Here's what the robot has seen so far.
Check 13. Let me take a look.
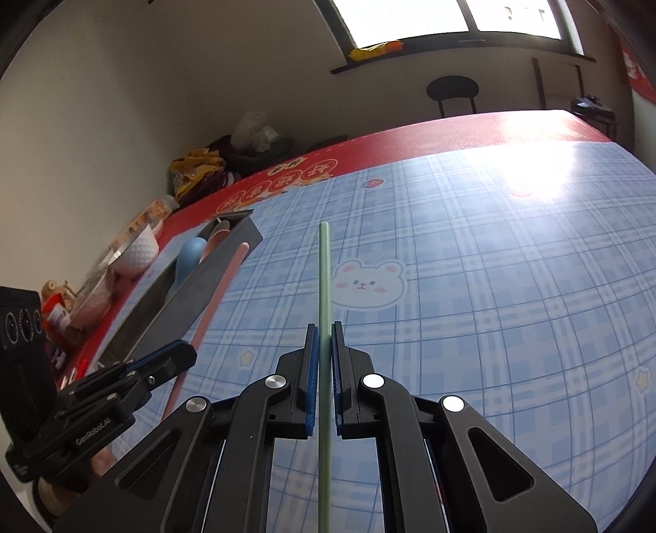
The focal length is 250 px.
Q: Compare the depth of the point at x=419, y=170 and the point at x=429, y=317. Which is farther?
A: The point at x=419, y=170.
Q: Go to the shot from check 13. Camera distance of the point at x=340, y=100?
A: 1.004 m.
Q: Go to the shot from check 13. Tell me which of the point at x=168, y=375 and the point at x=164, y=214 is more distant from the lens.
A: The point at x=164, y=214.
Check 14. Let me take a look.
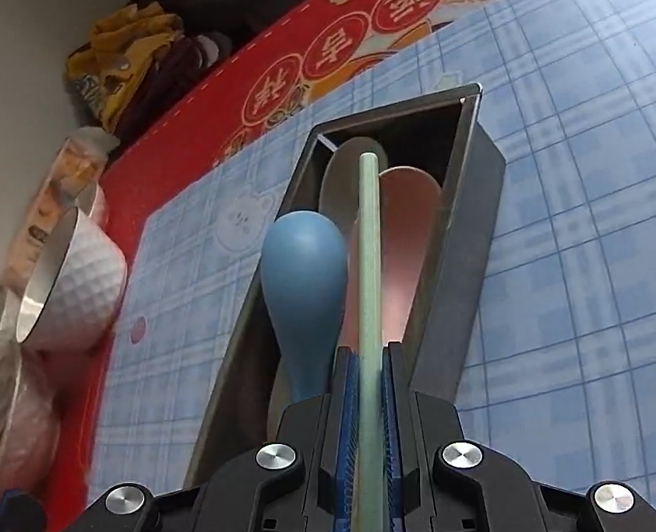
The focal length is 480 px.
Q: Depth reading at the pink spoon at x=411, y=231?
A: 0.178 m.
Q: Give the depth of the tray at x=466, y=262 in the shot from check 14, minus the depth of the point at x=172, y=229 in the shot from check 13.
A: -0.447 m.
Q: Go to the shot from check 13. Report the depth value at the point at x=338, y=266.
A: 0.219 m.
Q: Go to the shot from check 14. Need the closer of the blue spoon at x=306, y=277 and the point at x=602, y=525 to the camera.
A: The point at x=602, y=525.
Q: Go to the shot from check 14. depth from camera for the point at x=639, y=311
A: 0.131 m.
